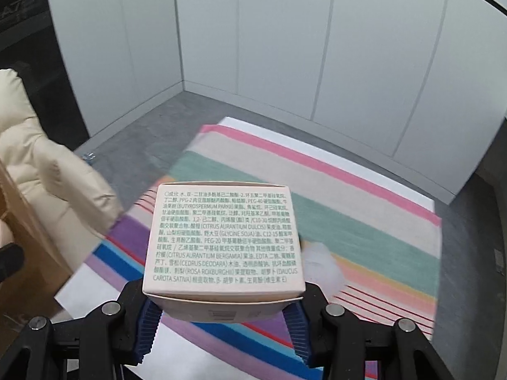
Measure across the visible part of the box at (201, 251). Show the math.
Physical size: about 5.1 cm
Edge pixels: (148, 250), (300, 253)
Size in pixels = sqrt((300 - 148)^2 + (253 - 250)^2) = 152 px
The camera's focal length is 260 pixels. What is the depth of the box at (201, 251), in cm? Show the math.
Distance from the camera = focal length * physical size / size in pixels = 260 * 5.1 / 152 = 8.7 cm
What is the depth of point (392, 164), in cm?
108.7
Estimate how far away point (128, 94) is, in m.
1.301
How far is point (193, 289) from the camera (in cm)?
7.4
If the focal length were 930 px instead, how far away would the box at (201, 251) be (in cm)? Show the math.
Distance from the camera = focal length * physical size / size in pixels = 930 * 5.1 / 152 = 31.2 cm
